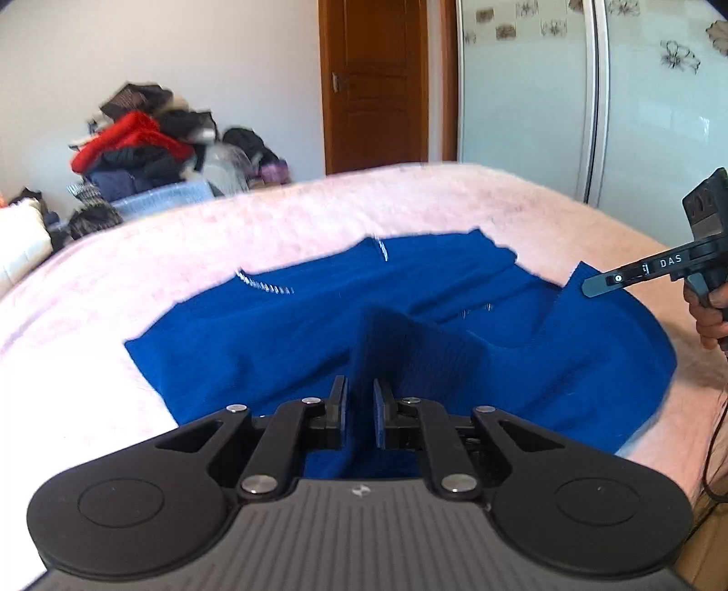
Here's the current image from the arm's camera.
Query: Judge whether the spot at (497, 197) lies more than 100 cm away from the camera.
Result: no
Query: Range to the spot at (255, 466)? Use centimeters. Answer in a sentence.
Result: The spot at (255, 466) has a depth from the camera of 6 cm.
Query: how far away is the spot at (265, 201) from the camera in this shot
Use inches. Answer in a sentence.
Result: Seen from the camera, the spot at (265, 201) lies at a depth of 27 in.
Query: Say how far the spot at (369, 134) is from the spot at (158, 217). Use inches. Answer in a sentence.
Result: Taking depth into account, the spot at (369, 134) and the spot at (158, 217) are 85 in apart.
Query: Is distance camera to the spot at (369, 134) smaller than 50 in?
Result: no
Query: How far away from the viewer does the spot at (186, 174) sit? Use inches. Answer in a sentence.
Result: The spot at (186, 174) appears at a camera distance of 66 in.
